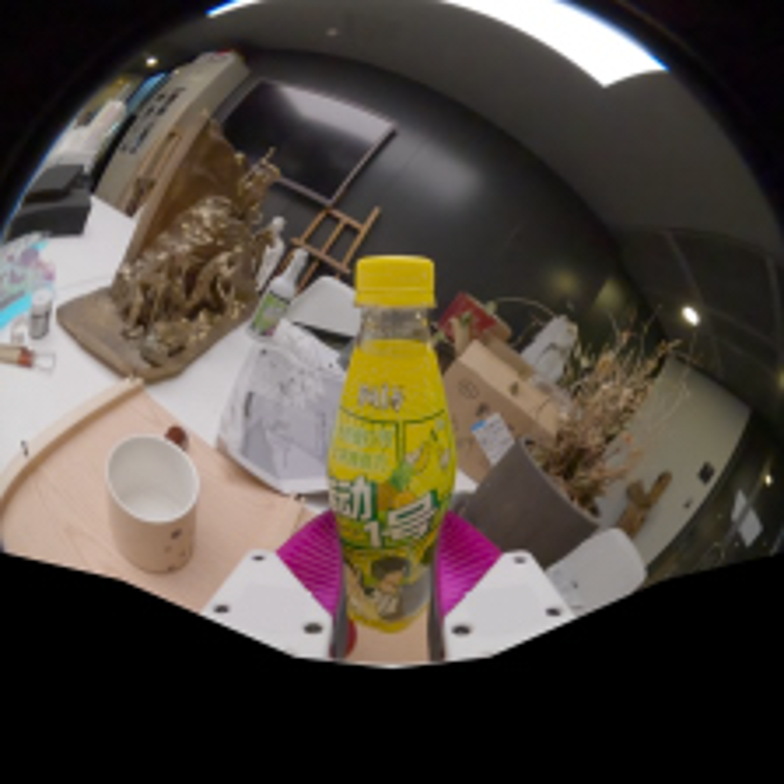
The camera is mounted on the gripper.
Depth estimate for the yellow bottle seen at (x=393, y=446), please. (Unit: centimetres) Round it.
11
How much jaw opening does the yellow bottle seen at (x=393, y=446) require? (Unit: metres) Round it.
0.05
